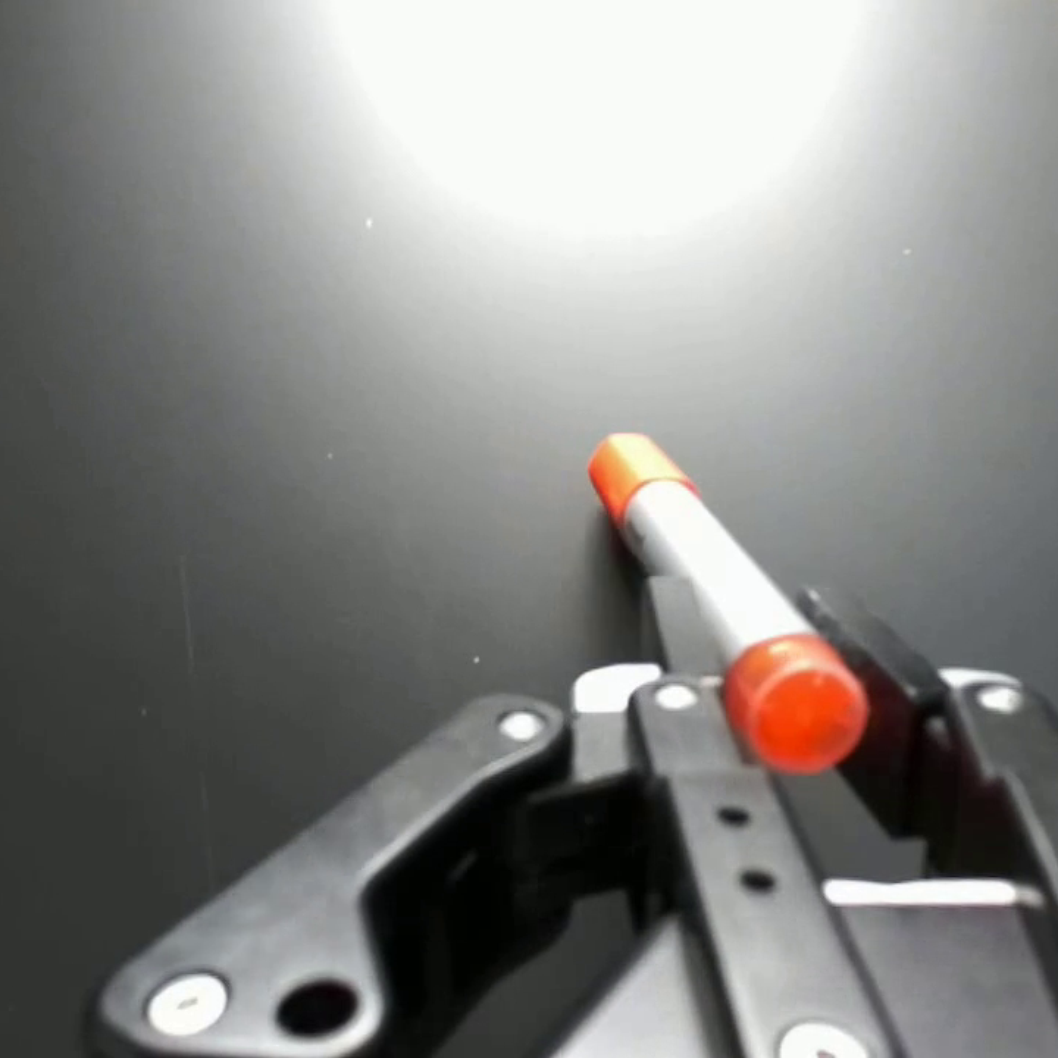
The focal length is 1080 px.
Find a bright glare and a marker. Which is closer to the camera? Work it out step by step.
Bright glare: at (603, 115), depth ≈ 32.3 cm
Marker: at (792, 692), depth ≈ 13.6 cm
Compare the depths: 13.6 < 32.3
Closer: marker
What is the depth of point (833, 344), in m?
0.29
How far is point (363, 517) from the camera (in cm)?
27.7
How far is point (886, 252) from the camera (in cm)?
29.6
